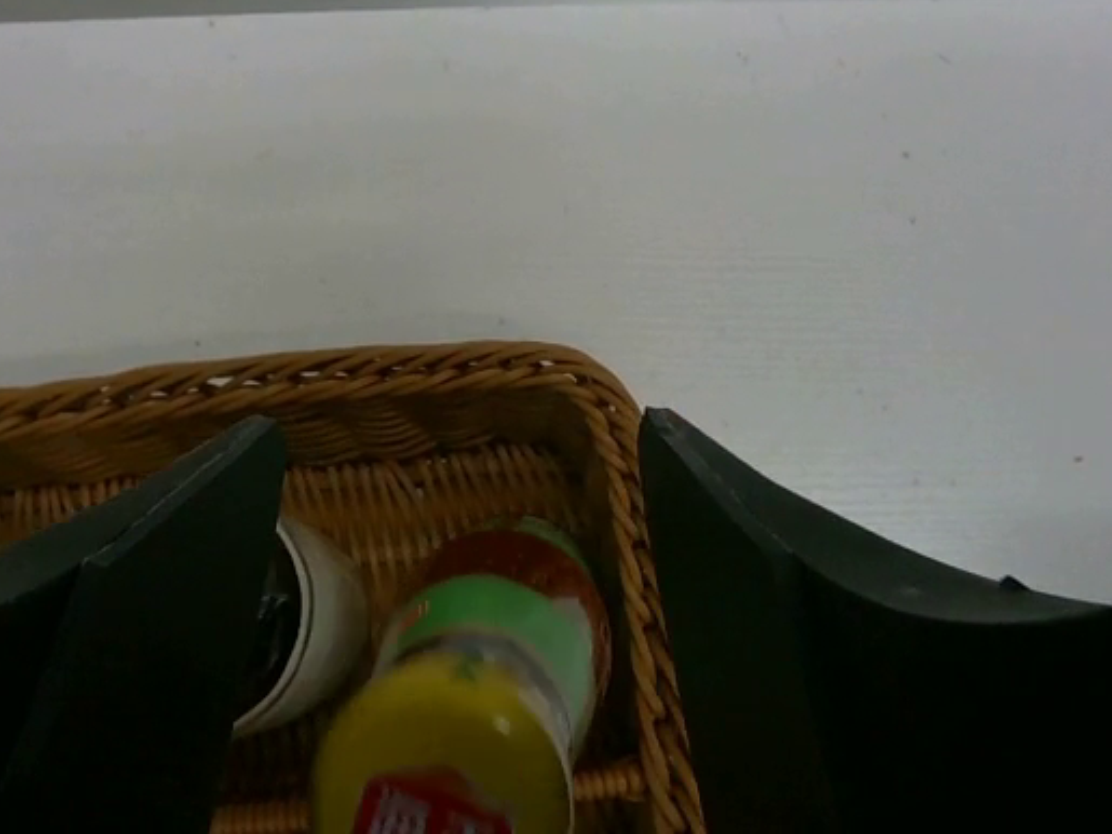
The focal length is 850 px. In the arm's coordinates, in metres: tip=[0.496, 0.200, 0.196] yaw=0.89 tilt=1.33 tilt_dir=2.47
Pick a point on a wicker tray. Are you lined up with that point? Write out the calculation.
Wicker tray: at (419, 444)
Where the gripper would land, going straight down: (506, 586)
Error right in the image ≈ -0.029 m
Error up in the image ≈ 0.047 m
Image right, in the arm's axes = (cos(yaw), sin(yaw)) = (cos(0.89), sin(0.89)) = (0.629, 0.777)
Image up, in the arm's axes = (-sin(yaw), cos(yaw)) = (-0.777, 0.629)
Move = error right × image right + error up × image up = -0.029 × (0.629, 0.777) + 0.047 × (-0.777, 0.629) = (-0.055, 0.007) m
Goal = tip + move = (0.496, 0.200) + (-0.055, 0.007) = (0.441, 0.207) m
Length of the move = √((-0.055)² + 0.007²) = 0.055 m
Lined up (within 0.02 m)? 0.055 ≥ 0.02, so no
